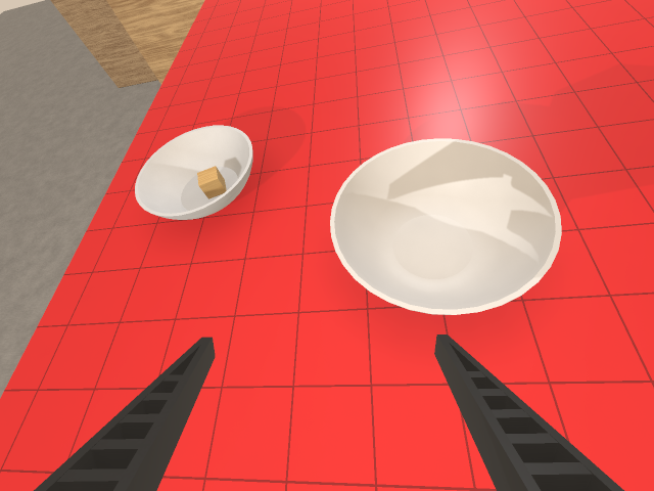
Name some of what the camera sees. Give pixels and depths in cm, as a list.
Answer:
- block (212,182): 30.6 cm
- bowl (446,226): 25.0 cm

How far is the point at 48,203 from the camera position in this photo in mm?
1731

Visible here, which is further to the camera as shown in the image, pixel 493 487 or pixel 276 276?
pixel 276 276

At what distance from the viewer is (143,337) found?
25.6 cm

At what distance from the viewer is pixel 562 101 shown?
0.990 ft

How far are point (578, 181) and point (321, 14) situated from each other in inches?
17.24

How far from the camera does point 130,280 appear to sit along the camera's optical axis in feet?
0.949

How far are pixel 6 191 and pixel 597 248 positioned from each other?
2619 mm

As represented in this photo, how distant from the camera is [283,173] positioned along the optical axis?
0.325m

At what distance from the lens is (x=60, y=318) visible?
282mm

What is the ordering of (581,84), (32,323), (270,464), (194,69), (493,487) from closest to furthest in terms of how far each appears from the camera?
(493,487)
(270,464)
(581,84)
(194,69)
(32,323)

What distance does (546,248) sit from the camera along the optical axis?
189 millimetres

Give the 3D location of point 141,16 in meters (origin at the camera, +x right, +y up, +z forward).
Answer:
(-0.683, 0.841, 1.208)

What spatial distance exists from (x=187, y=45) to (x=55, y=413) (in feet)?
1.768

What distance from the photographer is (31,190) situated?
5.992 feet

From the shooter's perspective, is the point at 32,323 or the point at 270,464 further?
the point at 32,323

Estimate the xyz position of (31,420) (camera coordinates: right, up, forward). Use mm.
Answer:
(-213, -126, 237)

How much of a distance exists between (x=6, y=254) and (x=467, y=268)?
2.119m
